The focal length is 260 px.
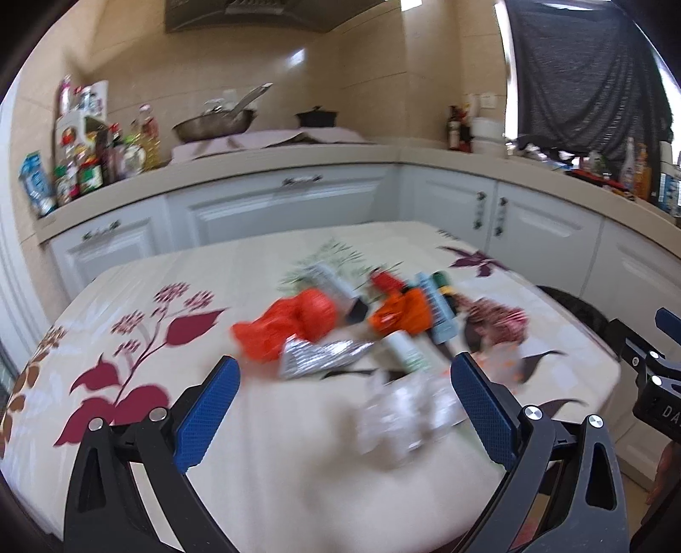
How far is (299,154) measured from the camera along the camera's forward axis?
66.9 cm

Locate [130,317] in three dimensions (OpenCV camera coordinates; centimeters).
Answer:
(-28.8, 4.2, 26.1)

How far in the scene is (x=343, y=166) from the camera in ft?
2.558

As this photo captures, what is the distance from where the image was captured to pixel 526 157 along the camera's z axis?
87.9 cm

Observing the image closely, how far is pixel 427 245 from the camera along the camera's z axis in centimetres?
44.3

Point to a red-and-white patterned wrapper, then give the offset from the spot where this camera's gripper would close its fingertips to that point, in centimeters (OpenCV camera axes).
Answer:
[498, 319], offset (15.3, -0.1, 9.5)

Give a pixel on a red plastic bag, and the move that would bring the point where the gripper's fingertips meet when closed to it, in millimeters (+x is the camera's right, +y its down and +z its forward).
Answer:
[294, 323], offset (-40, -4, 77)

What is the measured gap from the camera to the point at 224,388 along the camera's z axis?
3.72 inches

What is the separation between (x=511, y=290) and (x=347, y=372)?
0.256 m

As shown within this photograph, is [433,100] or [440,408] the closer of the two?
[440,408]

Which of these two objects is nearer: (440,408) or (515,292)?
(440,408)

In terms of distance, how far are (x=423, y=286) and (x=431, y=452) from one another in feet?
0.574

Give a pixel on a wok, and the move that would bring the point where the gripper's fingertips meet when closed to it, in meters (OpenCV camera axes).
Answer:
(212, 123), offset (-0.427, -0.559, 0.516)

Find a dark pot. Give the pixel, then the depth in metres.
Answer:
[317,116], 0.900 metres

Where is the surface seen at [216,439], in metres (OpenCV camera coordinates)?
(-0.089, 0.107, 0.142)

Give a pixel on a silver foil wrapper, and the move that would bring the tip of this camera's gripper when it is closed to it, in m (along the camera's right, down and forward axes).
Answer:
(319, 357), offset (-0.019, 0.021, 0.068)

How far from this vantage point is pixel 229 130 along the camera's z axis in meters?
0.692

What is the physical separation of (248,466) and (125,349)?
0.204m

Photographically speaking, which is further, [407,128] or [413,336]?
[407,128]

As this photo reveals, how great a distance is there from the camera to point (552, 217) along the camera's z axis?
0.513 metres

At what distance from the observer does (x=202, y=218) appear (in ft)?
1.993

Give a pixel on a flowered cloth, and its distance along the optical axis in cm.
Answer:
(127, 297), 30.2 cm

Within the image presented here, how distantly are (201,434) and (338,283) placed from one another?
0.209 metres
